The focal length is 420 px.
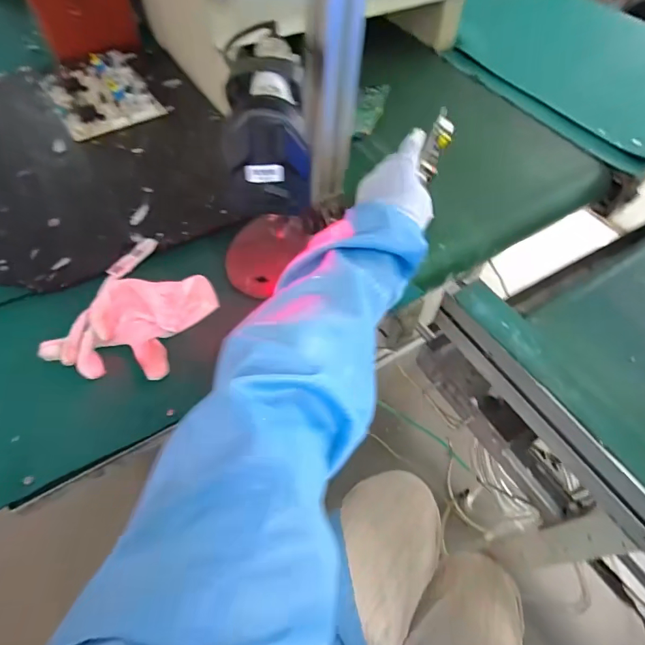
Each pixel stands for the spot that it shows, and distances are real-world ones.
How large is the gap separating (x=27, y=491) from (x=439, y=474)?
3.184ft

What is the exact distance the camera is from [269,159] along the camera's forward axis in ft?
1.045

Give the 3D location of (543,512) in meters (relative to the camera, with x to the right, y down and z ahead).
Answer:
(0.258, 0.222, 0.496)

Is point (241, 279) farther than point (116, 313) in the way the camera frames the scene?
Yes

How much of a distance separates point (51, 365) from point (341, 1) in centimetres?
42.8

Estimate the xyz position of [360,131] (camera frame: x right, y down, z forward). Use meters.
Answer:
(0.056, -0.285, 0.632)

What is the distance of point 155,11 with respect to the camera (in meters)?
0.766

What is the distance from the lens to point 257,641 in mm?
171

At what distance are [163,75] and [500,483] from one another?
0.913 m

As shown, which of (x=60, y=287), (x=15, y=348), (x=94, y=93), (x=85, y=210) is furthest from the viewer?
(x=94, y=93)

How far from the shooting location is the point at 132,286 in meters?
0.449

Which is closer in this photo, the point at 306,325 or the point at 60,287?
the point at 306,325

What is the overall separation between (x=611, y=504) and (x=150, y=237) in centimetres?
55.3

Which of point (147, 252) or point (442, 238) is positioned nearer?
point (147, 252)

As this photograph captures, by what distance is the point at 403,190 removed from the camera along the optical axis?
0.436 metres

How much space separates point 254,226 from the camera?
1.695ft

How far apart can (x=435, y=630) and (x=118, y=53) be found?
1.009m

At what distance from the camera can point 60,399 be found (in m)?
0.409

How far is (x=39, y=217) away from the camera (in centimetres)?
53.6

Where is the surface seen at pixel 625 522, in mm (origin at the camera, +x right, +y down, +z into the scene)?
(273, 180, 381)

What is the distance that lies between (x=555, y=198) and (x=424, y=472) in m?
0.762

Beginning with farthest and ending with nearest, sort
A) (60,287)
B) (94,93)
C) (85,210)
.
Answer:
(94,93) → (85,210) → (60,287)

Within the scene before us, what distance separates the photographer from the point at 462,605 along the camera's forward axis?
55.3cm
